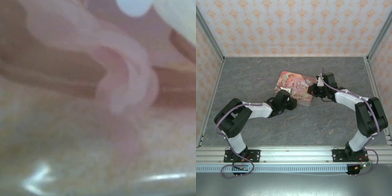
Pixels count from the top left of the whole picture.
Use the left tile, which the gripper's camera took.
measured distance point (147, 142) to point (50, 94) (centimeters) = 1.8
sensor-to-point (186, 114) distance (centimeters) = 5.3
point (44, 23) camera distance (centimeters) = 5.8
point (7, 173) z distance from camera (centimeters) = 5.0
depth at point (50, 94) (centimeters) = 5.5
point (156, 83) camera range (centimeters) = 5.4
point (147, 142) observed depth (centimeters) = 5.1
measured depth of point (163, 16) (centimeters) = 5.7
